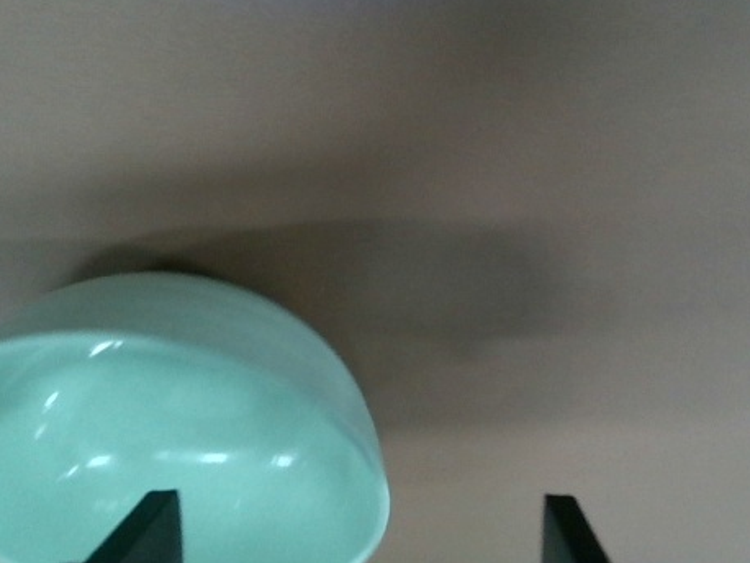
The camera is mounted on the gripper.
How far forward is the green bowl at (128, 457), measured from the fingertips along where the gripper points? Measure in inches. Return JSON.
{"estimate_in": 2.7}
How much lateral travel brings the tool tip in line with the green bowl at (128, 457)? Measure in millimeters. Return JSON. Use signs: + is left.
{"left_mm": 93}
